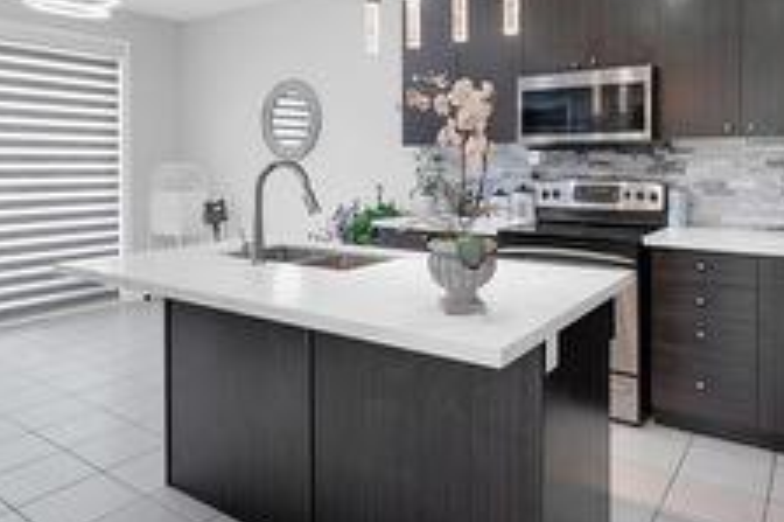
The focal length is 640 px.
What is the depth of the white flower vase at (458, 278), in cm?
172.3
